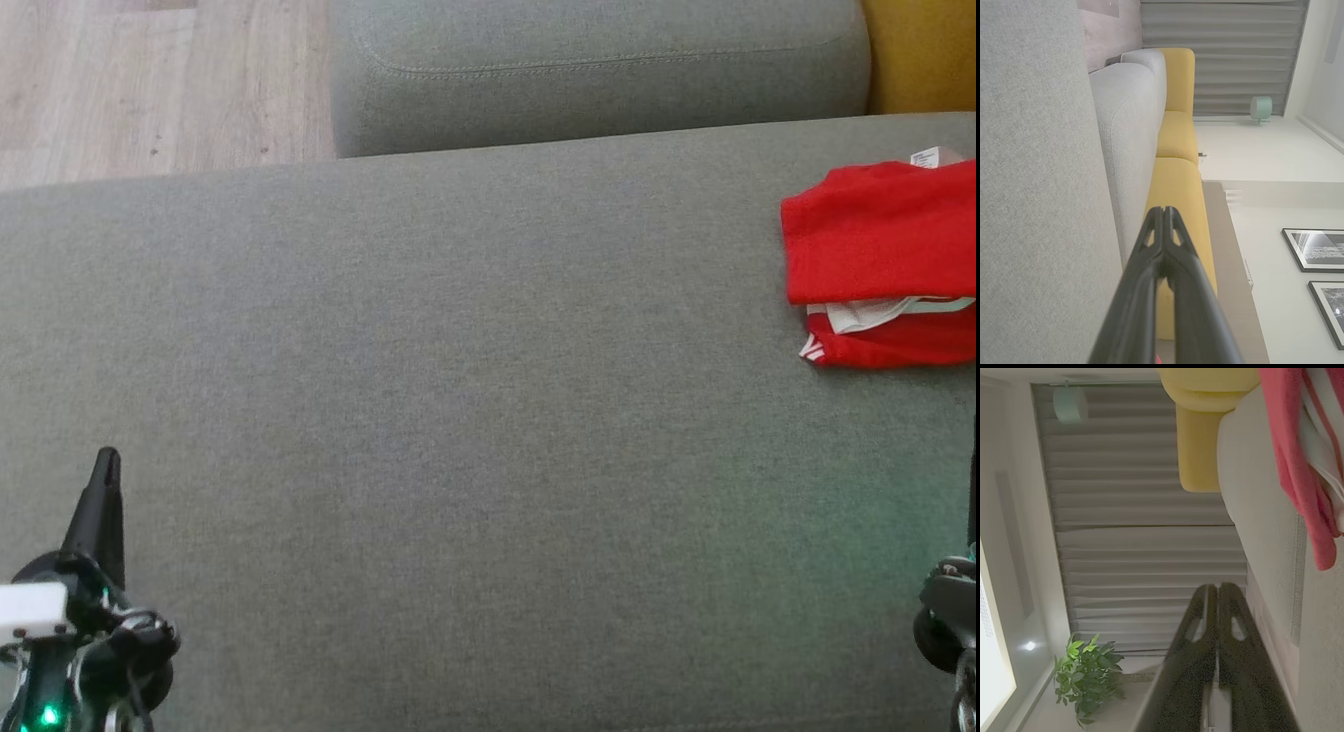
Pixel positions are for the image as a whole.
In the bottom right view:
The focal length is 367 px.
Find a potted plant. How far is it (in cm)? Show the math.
Location: (1086, 678)
Edges: (1057, 682), (1118, 680)
Apparent size = sqrt((1118 - 1057)**2 + (682 - 680)**2) = 61 px
True size ~ 59.4 cm
Distance from the camera = focal length * true size / apparent size = 367 * 59.4 / 61 = 357.4 cm
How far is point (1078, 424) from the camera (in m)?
3.643
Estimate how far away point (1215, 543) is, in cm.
406.9
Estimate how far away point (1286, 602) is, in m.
0.719
